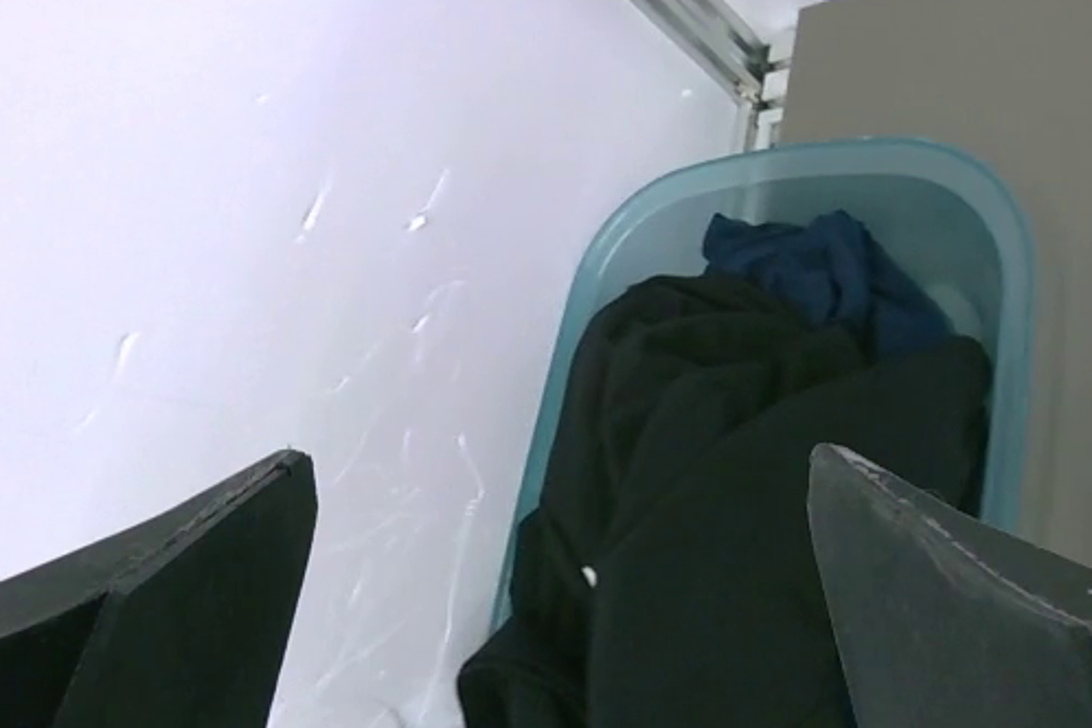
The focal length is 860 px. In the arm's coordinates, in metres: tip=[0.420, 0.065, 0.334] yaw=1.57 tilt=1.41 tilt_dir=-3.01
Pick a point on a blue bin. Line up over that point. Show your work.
Blue bin: at (933, 205)
Where the gripper would land: (1046, 663)
Gap right in the picture ≈ 0.016 m (measured parallel to the ground, though from here the point appears left of the landing spot)
Gap up in the picture ≈ 0.192 m
Picture right, in the arm's axes = (cos(yaw), sin(yaw)) = (cos(1.57), sin(1.57)) = (0.001, 1.000)
Picture up, in the arm's axes = (-sin(yaw), cos(yaw)) = (-1.000, 0.001)
Move = gap right × picture right + gap up × picture up = 0.016 × (0.001, 1.000) + 0.192 × (-1.000, 0.001) = (-0.192, 0.016) m
Goal = tip + move = (0.420, 0.065) + (-0.192, 0.016) = (0.228, 0.081) m
Distance to move = √((-0.192)² + 0.016²) = 0.193 m
Lined up already (within 0.02 m)? 0.193 ≥ 0.02, so no
